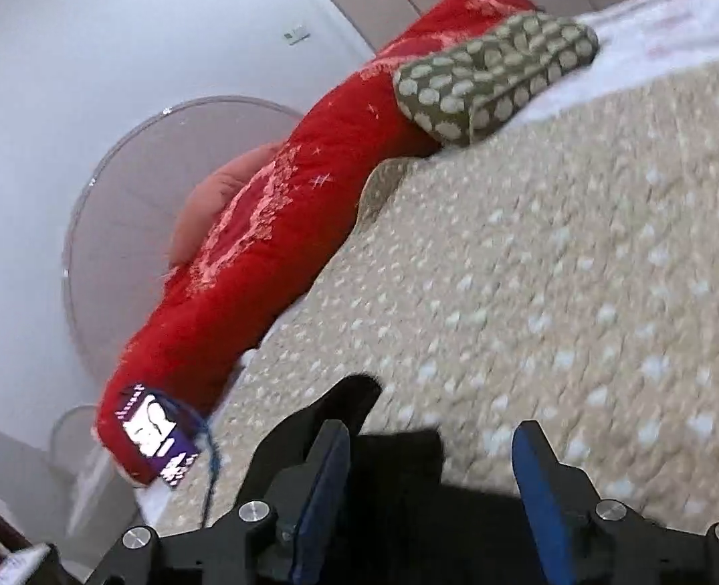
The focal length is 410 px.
Query: What is the depth value of point (485, 319)?
A. 301mm B. 429mm
Result: A
Query: Which has more distance from the camera: point (110, 251) or point (369, 73)?
A. point (110, 251) B. point (369, 73)
Result: A
Query: is point (108, 347) nearer to camera compared to point (560, 33)
A. No B. Yes
Result: A
